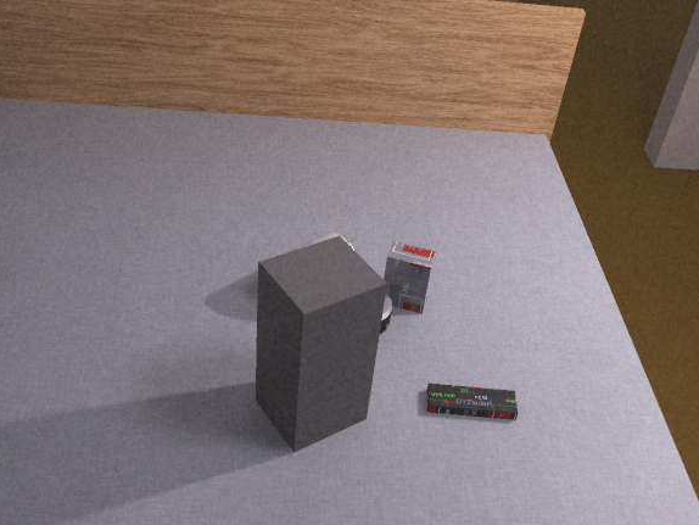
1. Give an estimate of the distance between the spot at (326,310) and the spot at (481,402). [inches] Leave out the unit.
11
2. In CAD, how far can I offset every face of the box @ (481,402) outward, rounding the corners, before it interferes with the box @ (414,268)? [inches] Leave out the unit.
6
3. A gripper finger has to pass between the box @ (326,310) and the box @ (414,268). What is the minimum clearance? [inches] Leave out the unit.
6
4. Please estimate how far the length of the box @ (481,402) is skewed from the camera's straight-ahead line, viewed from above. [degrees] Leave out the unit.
89
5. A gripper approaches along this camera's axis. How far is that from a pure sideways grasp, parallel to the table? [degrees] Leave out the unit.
39
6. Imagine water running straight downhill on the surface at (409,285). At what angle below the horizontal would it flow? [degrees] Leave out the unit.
90
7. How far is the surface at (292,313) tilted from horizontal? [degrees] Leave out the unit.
89
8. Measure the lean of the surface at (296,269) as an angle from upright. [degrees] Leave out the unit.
90
